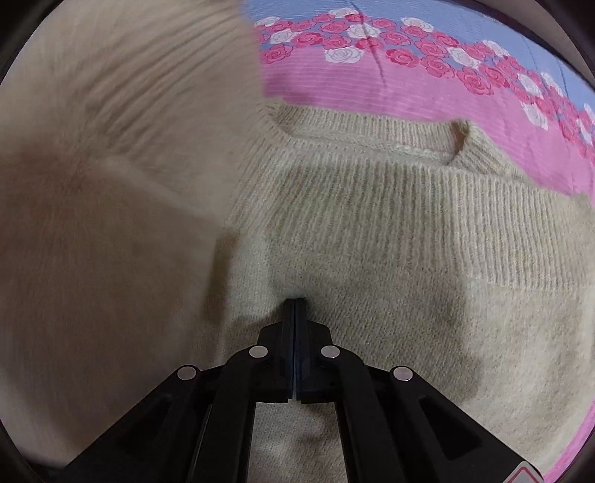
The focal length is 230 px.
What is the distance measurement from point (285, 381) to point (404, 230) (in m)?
0.091

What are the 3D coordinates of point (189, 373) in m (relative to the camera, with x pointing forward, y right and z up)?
(0.063, -0.037, -0.042)

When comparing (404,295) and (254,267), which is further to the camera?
(254,267)

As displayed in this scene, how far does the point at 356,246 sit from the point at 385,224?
20mm

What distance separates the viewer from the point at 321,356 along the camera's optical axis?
0.073 metres

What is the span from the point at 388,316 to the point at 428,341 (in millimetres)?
25

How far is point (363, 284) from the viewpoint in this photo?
0.108 m

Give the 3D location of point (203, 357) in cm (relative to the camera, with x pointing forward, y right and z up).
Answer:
(11.2, -5.4, -6.1)

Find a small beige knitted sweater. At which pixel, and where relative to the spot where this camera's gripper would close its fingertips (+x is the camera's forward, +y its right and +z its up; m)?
[390,230], offset (-0.018, 0.046, 0.047)

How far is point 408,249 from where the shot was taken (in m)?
0.106

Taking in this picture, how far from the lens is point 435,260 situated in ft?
0.328

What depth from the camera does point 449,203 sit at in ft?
0.344

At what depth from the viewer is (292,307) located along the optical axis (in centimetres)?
10.7

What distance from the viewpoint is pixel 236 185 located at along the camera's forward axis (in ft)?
0.457

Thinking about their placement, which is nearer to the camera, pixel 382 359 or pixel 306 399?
pixel 306 399

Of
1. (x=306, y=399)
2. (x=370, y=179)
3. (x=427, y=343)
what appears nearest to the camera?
(x=306, y=399)

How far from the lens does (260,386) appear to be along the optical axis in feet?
0.207

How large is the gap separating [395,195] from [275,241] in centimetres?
7.1
